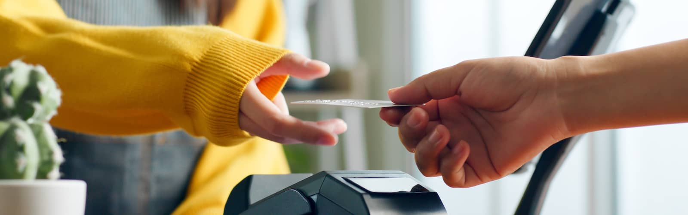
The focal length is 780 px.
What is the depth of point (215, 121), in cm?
52.3
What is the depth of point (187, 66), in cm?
52.7
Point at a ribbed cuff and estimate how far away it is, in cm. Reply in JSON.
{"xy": [228, 86], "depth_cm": 51.3}
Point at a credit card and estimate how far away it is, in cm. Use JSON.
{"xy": [354, 103], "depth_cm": 47.7}
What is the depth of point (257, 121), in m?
0.52
